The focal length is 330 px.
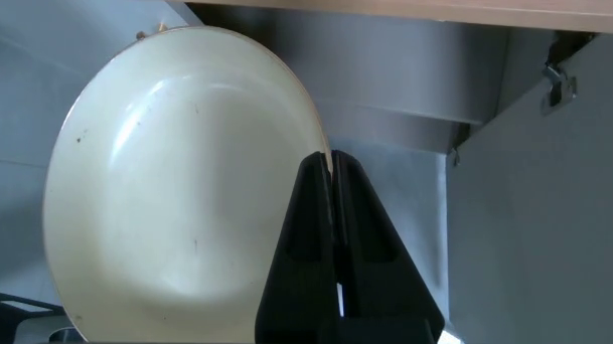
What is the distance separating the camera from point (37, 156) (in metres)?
0.617

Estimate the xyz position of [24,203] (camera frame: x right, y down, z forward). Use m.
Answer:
(-0.526, 0.059, 0.614)

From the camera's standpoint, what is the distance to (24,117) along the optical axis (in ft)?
1.905

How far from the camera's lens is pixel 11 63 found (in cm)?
54.4

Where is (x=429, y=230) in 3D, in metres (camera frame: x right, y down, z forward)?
(0.339, 0.163, 0.912)

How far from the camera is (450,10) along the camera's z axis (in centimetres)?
21.2

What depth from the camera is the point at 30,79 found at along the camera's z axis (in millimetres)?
574

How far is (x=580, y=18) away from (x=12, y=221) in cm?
83.1

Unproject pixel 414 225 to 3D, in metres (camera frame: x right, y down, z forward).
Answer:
(0.300, 0.151, 0.923)

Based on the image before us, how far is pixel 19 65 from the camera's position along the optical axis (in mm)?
554

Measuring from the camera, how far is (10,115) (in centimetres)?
56.0

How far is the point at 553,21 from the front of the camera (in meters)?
0.201

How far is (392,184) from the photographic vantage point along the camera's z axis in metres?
0.920
